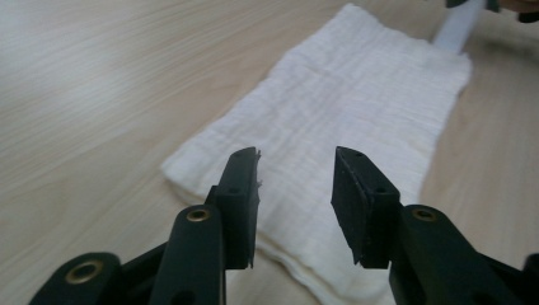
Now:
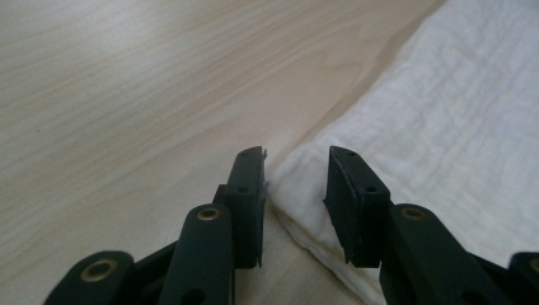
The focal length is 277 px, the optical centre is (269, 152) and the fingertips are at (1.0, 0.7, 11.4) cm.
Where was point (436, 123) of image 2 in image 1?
[286, 114]
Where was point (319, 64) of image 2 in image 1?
[206, 87]
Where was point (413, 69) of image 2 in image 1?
[271, 81]
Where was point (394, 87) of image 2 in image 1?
[255, 93]
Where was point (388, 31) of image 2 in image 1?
[263, 62]
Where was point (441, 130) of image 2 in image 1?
[290, 118]
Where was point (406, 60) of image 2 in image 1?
[269, 77]
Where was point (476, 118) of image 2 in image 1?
[319, 111]
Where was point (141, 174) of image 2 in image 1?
[54, 173]
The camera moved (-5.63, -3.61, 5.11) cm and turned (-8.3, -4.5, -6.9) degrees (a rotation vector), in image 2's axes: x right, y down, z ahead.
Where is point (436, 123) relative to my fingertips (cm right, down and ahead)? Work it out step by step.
Match in image 1: (286, 114)
Lens distortion: small
With the camera's turn undone = (286, 114) rotated by (8.3, 4.5, 6.9) degrees = (316, 75)
Disparity in x = 316 − 436 = -120 px
Pixels from centre = 316 − 269 = 47 px
Depth = (focal length × move right − pixels from centre × move ahead) ÷ disparity = (277 × (-5.63) − 47 × 5.11) ÷ (-120) = (-1559.51 − 240.17) ÷ (-120) = -1799.68 ÷ (-120) = 15.0 cm
Right of the camera = (x − centre x) × depth ÷ focal length = (436 − 269) × 15.0 ÷ 277 = 9.0 cm
Down from the camera = (y − centre y) × depth ÷ focal length = (123 − 152) × 15.0 ÷ 277 = -1.6 cm
From the fingertips = (right, down, depth) − fingertips = (9.0, -1.6, 15.0) − (1.0, 0.7, 11.4) = (8.0, -2.3, 3.6) cm
Between the fingers? no
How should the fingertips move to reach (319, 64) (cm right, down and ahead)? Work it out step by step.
Match in image 1: (206, 87)
Lens distortion: small
With the camera's turn undone = (206, 87) rotated by (8.3, 4.5, 6.9) degrees = (237, 38)
Disparity in x = 237 − 319 = -82 px
Pixels from centre = 237 − 269 = -32 px
Depth = (focal length × move right − pixels from centre × move ahead) ÷ disparity = (277 × (-5.63) − (-32) × 5.11) ÷ (-82) = (-1559.51 − (-163.52)) ÷ (-82) = -1395.99 ÷ (-82) = 17.0 cm
Right of the camera = (x − centre x) × depth ÷ focal length = (319 − 269) × 17.0 ÷ 277 = 3.1 cm
Down from the camera = (y − centre y) × depth ÷ focal length = (64 − 152) × 17.0 ÷ 277 = -5.4 cm
From the fingertips = (right, down, depth) − fingertips = (3.1, -5.4, 17.0) − (1.0, 0.7, 11.4) = (2.1, -6.1, 5.6) cm
Between the fingers? no
